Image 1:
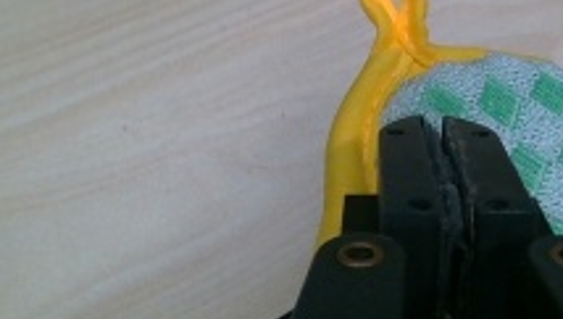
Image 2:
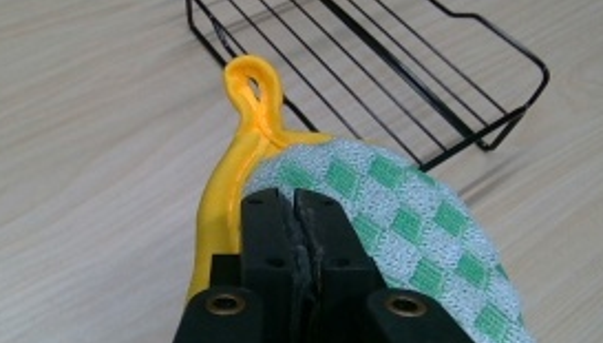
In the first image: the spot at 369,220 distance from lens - 88 millimeters
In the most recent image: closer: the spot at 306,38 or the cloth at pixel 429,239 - The cloth at pixel 429,239
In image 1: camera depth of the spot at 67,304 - 186 millimeters
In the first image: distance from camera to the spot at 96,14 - 217 millimeters
